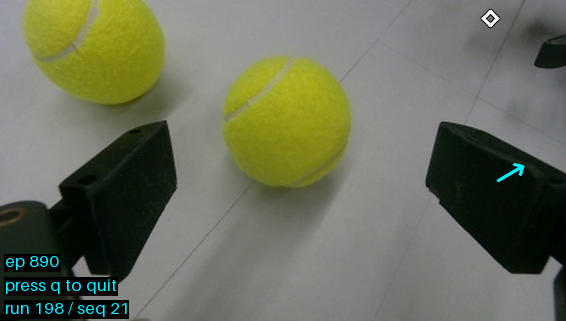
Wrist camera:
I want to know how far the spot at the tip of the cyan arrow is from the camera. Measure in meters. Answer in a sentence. The estimated depth of the spot at the tip of the cyan arrow from the camera is 0.065 meters.
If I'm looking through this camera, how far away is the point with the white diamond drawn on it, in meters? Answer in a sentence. In camera coordinates, the point with the white diamond drawn on it has a depth of 0.286 meters.
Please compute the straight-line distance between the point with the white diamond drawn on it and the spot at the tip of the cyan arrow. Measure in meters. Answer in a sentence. Measured in 3D, the distance from the point with the white diamond drawn on it to the spot at the tip of the cyan arrow is 0.305 meters.
